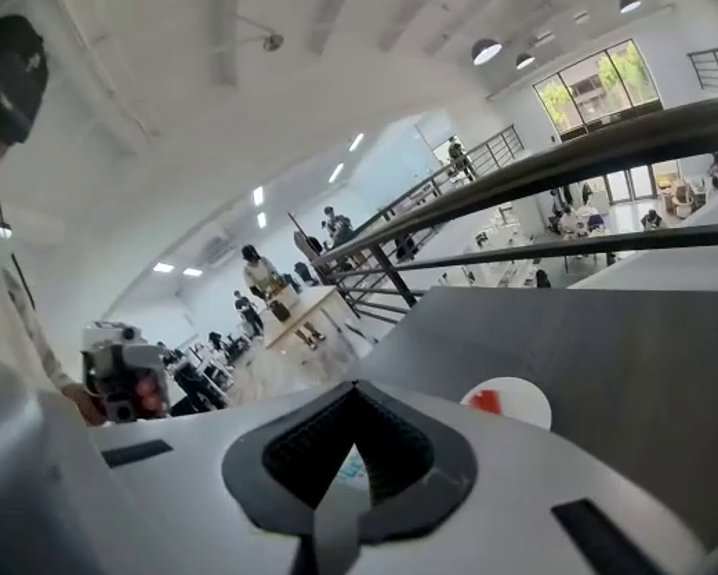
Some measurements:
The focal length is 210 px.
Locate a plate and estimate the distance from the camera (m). 522,411, 0.21 metres
